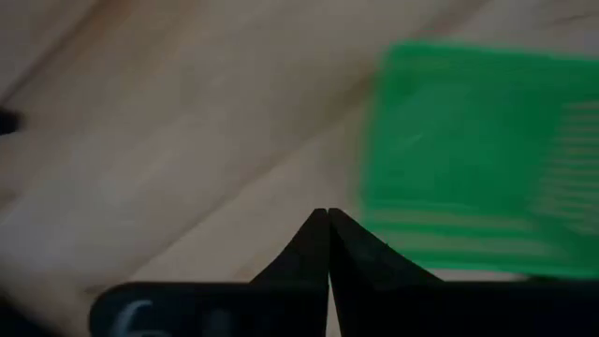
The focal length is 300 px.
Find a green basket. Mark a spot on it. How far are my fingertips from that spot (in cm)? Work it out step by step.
Where the fingertips would meet: pixel (329, 224), depth: about 11.0 cm
Green basket: pixel (481, 177), depth: about 21.3 cm
Forward = object depth - fingertip depth = 21.3 - 11.0 = 10.3 cm
Right of the fingertips: about 11.7 cm
Down from the fingertips: about -1.5 cm
Total distance = sqrt(forward^2 + right^2 + down^2) = sqrt(10.3^2 + 11.7^2 + (-1.5)^2) = 15.7 cm
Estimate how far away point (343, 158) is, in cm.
20.8
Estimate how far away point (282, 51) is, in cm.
18.3
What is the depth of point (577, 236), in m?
0.229
